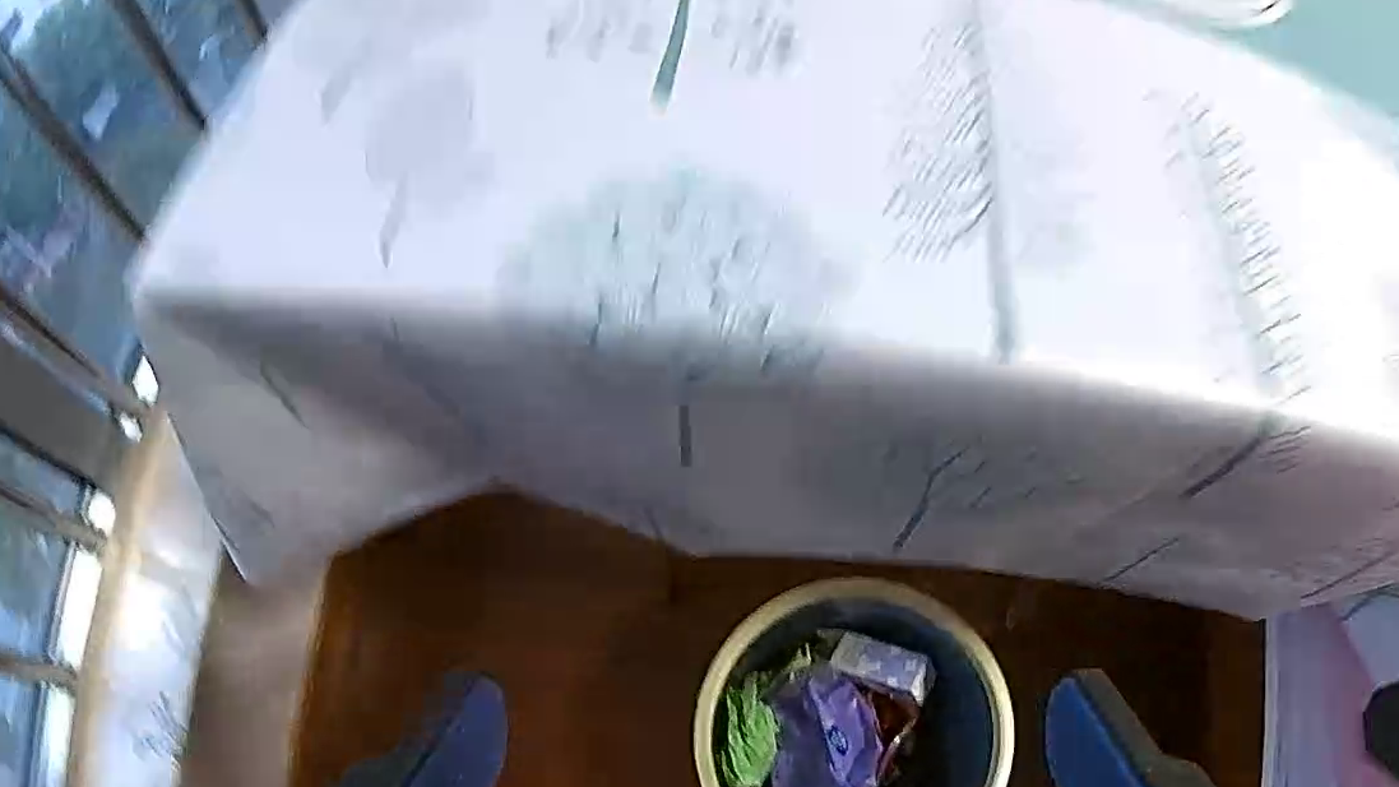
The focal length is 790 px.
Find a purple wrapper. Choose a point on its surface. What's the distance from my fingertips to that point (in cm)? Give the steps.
Where the fingertips would meet: at (764, 682), depth ≈ 13.1 cm
Purple wrapper: at (830, 746), depth ≈ 62.1 cm
Ahead = object depth − fingertip depth = 62.1 − 13.1 = 49.0 cm
Right of the fingertips ≈ 5.4 cm
Down from the fingertips ≈ 18.7 cm
Distance = √(ahead² + right² + down²) = √(49.0² + 5.4² + 18.7²) = 52.7 cm
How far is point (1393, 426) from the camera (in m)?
0.200
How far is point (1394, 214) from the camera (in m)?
0.235
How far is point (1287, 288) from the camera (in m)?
0.214
